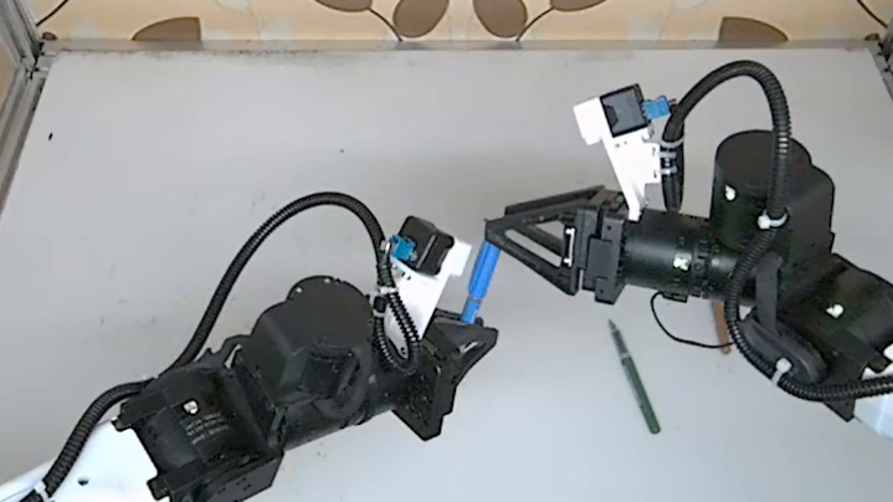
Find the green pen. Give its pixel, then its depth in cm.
(639, 394), 91.3 cm
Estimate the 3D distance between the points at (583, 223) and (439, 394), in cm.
15.2
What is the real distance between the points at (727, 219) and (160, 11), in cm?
86.3
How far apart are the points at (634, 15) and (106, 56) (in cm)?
70.7
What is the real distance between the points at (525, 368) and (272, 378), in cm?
45.9
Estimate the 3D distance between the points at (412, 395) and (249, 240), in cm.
16.3
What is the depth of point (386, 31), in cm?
124.4
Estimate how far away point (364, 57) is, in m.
1.219
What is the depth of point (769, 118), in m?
0.525
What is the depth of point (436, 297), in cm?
63.1
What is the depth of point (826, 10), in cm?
121.0
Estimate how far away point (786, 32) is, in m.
1.245
